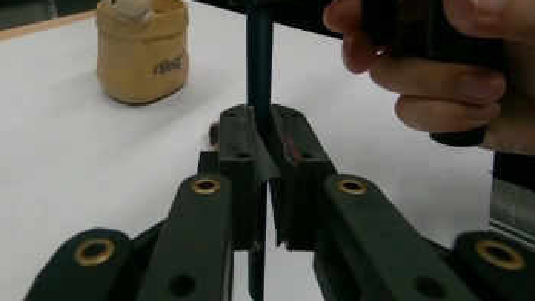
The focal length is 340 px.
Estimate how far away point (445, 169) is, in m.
0.247
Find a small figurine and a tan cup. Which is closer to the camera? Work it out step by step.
Small figurine: at (129, 0), depth ≈ 23.9 cm
Tan cup: at (143, 60), depth ≈ 27.2 cm
Compare the depths: 23.9 < 27.2
Answer: small figurine
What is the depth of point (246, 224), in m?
0.076
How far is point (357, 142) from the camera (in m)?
0.271
